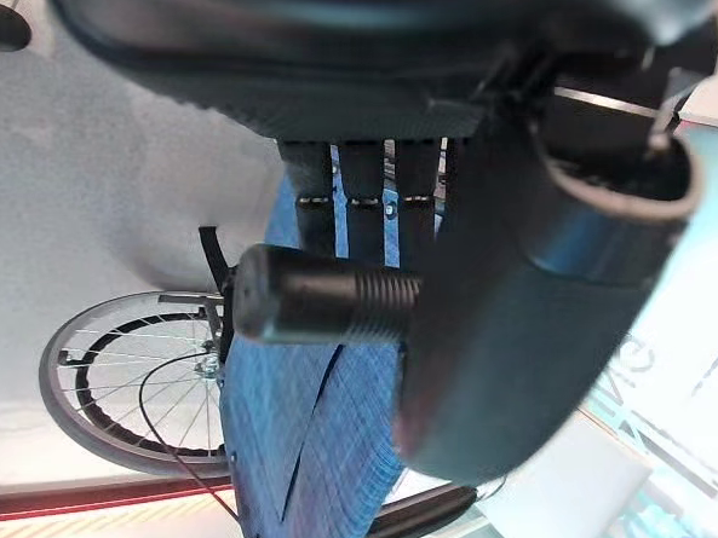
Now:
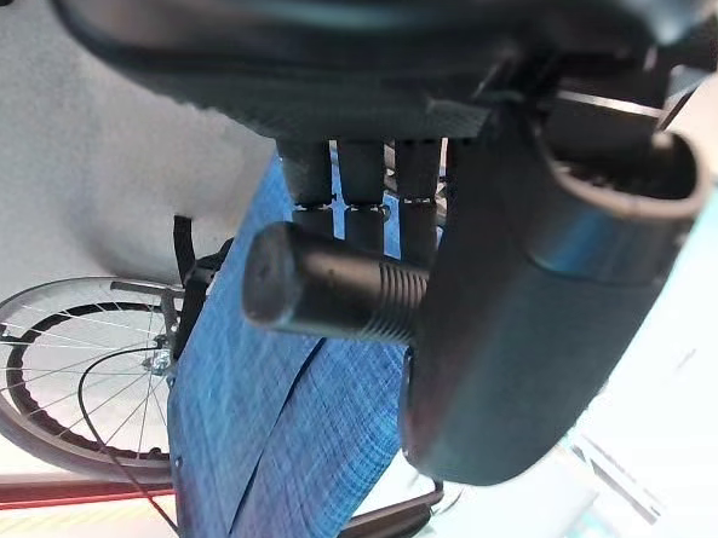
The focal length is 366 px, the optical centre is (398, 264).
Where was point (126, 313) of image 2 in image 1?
[171, 324]
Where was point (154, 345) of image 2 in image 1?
[202, 351]
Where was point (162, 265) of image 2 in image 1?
[196, 276]
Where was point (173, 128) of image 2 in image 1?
[190, 144]
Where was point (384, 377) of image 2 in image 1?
hidden
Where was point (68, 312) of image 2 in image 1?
[118, 330]
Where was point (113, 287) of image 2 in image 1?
[153, 300]
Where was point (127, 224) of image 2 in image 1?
[159, 240]
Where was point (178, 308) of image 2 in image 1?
[220, 314]
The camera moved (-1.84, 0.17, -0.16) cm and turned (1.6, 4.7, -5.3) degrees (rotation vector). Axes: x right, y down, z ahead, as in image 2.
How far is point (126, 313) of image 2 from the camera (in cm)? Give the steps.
In image 1: (171, 324)
Lens distortion: small
Corrected for the turn = (171, 324) rotated by (-1.6, -4.7, 5.3) degrees = (121, 314)
Shift in x = 121 - 126 = -5 px, too small to triangulate
Depth by eye ≈ 77.1 cm
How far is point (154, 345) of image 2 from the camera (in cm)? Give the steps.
In image 1: (202, 351)
Lens distortion: small
Corrected for the turn = (202, 351) rotated by (-1.6, -4.7, 5.3) degrees = (152, 346)
Shift in x = 152 - 154 = -2 px, too small to triangulate
Depth by eye ≈ 79.2 cm
